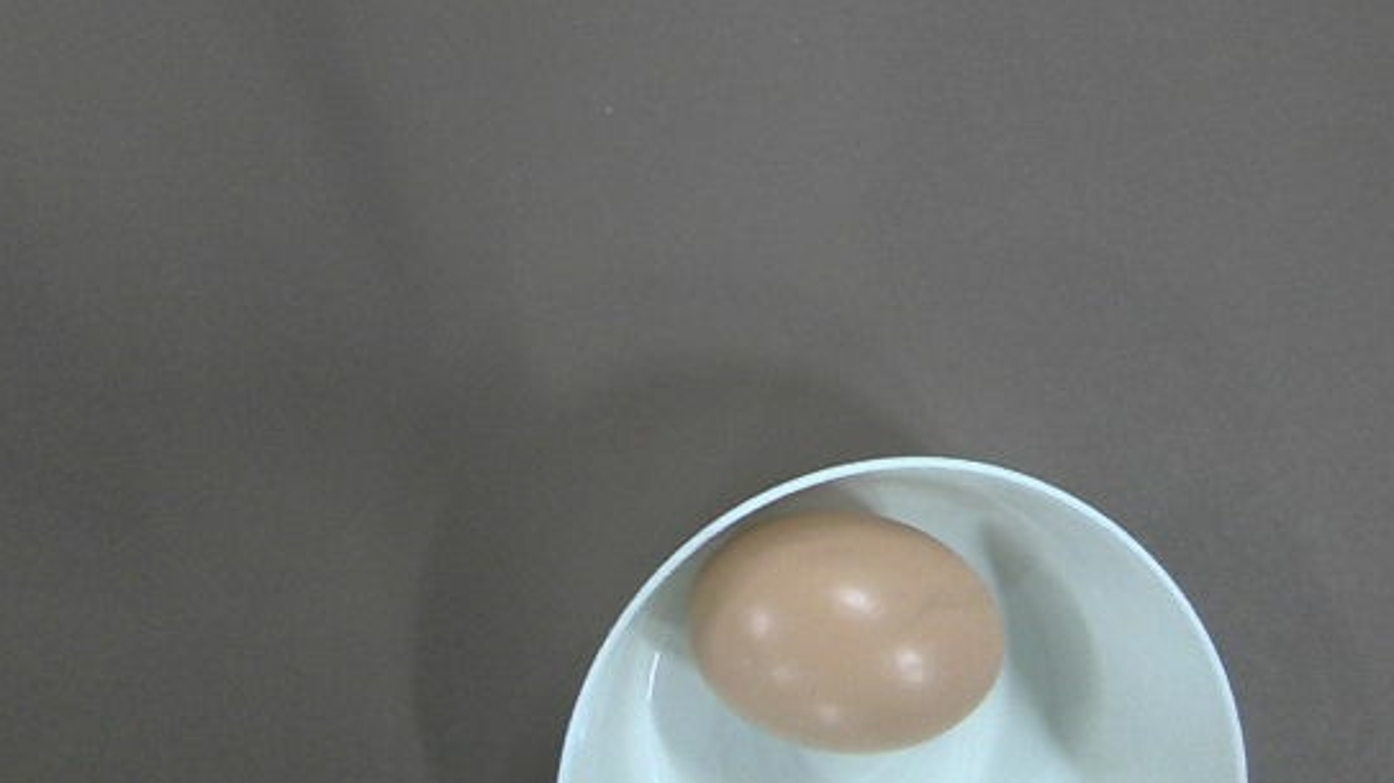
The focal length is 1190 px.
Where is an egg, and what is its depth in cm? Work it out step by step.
Pixel: (845, 627)
Endpoints: (689, 631), (1002, 631)
Size in the image = 1002 − 689 = 313 px
Real size ≈ 5.9 cm
Depth = focal length × real size / size in the image = 1190 × 5.9 / 313 = 22.4 cm
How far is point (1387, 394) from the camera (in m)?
0.264
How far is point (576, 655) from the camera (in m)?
0.246
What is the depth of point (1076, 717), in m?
0.244
